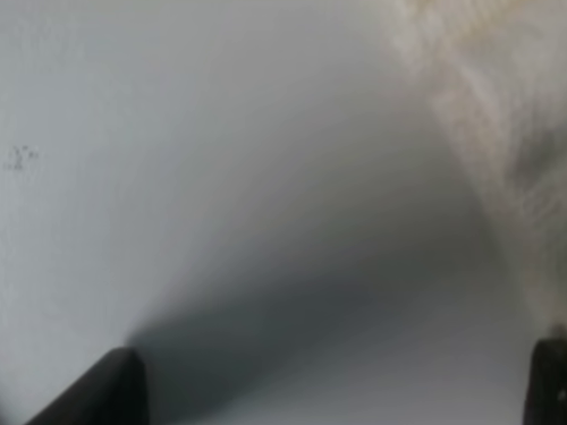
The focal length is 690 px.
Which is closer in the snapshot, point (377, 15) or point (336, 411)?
point (377, 15)

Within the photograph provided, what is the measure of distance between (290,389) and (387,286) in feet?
0.08

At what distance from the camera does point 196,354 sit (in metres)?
0.12

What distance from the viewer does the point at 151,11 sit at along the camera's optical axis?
0.10 m

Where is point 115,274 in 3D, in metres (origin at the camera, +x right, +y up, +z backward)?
(-0.027, -0.010, -0.113)

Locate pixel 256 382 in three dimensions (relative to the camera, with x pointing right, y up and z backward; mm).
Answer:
(-5, -29, -119)

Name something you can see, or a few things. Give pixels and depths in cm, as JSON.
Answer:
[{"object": "cream towel", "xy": [555, 99], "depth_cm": 10.2}]

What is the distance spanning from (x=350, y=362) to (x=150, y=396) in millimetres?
35

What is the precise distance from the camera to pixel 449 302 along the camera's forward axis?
11.4 centimetres

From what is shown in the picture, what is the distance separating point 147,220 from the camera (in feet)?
0.36

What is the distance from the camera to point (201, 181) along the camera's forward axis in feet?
0.35

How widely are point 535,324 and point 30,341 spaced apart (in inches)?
3.31

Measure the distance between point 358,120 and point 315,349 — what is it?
0.04 metres

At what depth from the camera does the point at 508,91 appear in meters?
0.10

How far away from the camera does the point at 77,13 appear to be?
0.10 m

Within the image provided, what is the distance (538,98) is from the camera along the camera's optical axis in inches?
3.99

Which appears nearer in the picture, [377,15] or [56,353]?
[377,15]
